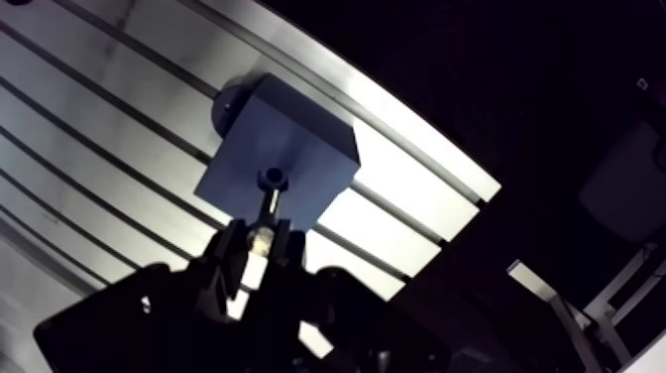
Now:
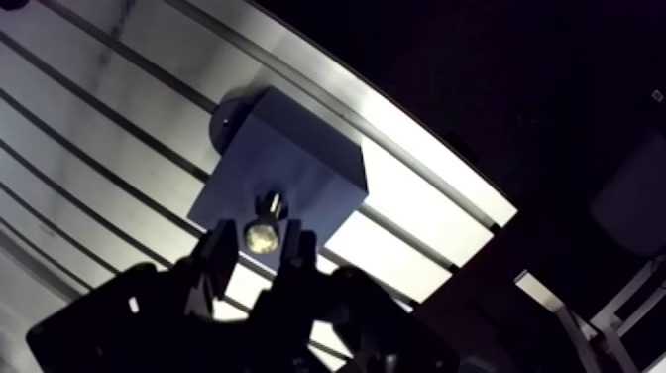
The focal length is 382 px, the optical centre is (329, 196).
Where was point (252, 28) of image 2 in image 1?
[250, 19]
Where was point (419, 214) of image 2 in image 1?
[408, 191]
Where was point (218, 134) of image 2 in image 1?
[220, 118]
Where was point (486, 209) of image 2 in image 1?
[471, 185]
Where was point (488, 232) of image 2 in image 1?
[474, 207]
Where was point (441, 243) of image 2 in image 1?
[430, 219]
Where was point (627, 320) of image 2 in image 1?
[621, 309]
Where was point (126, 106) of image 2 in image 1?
[131, 94]
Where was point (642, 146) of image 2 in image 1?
[628, 133]
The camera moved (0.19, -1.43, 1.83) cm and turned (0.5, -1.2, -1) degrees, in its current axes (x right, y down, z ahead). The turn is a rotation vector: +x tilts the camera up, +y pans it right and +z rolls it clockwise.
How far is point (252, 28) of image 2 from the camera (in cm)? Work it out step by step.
Same point in image 1: (250, 19)
Lens distortion: too large to triangulate
Estimated depth ≈ 22.2 cm
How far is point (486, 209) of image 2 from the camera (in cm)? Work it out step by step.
Same point in image 1: (471, 185)
Lens distortion: too large to triangulate
Estimated depth ≈ 28.1 cm
